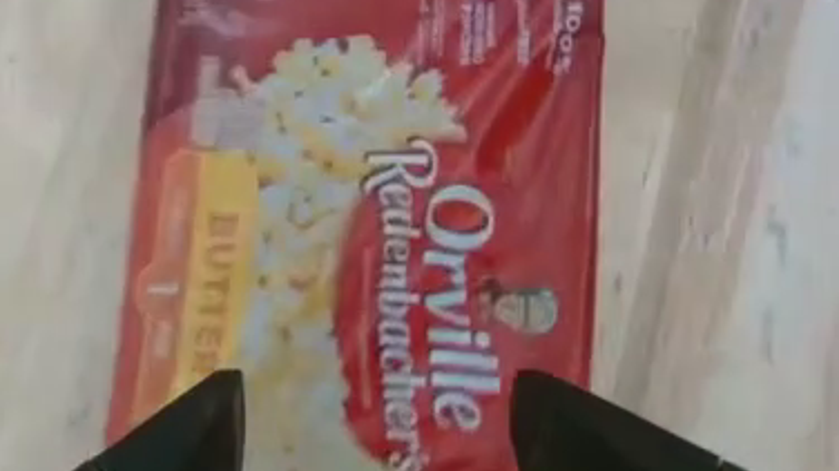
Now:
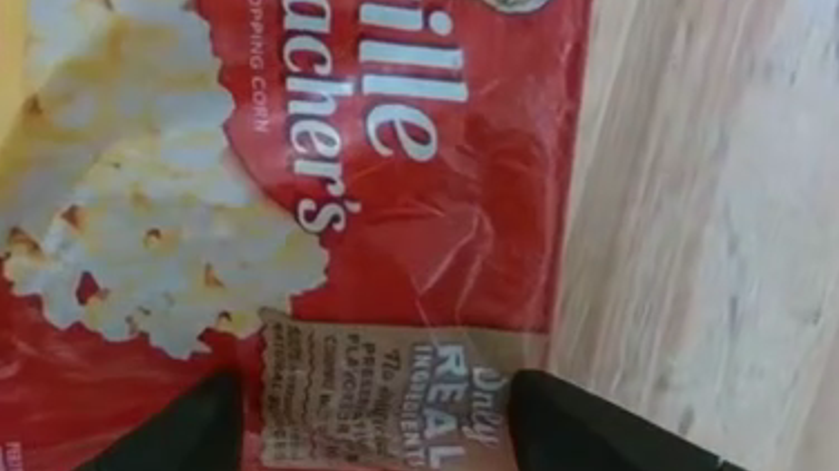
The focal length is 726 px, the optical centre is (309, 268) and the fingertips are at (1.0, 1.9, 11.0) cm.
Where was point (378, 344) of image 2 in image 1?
out of view
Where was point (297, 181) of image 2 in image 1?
[388, 442]
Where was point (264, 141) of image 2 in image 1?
[368, 415]
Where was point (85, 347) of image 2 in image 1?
out of view
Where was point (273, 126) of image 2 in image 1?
[374, 404]
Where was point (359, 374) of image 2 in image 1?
out of view
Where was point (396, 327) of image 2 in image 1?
out of view
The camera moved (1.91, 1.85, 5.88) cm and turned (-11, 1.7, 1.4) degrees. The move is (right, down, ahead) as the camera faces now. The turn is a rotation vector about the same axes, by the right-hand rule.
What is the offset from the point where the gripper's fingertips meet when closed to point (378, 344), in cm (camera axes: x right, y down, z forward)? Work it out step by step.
In image 1: out of view, so can't triangulate
Estimated depth ≈ 9.8 cm
Right of the camera = (x - centre x) × depth / focal length = (378 - 309) × 9.8 / 726 = 0.9 cm
Down from the camera = (y - centre y) × depth / focal length = (344 - 268) × 9.8 / 726 = 1.0 cm
Offset = (right, down, depth) - fingertips = (0.9, 1.0, 9.8) - (1.0, 1.9, 11.0) = (-0.1, -0.9, -1.2) cm
Would closing now pinch that exact spot? maybe
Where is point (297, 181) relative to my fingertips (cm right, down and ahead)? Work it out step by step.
In image 1: (388, 442)
Lens distortion: small
Corrected for the turn = (388, 442) rotated by (11, -1.7, -1.4) degrees = (367, 297)
Disparity in y = 297 - 181 = 116 px
Pixels from centre = 297 - 268 = 29 px
Depth = (focal length × move down - pixels from centre × move ahead) / disparity = (726 × 1.85 - 29 × 5.88) / 116 = (1343.1 - 170.52) / 116 = 1172.58 / 116 = 10.1 cm
Right of the camera = (x - centre x) × depth / focal length = (297 - 309) × 10.1 / 726 = -0.2 cm
Down from the camera = (y - centre y) × depth / focal length = (181 - 268) × 10.1 / 726 = -1.2 cm
Offset = (right, down, depth) - fingertips = (-0.2, -1.2, 10.1) - (1.0, 1.9, 11.0) = (-1.2, -3.1, -0.9) cm
Would closing now pinch that exact spot? no
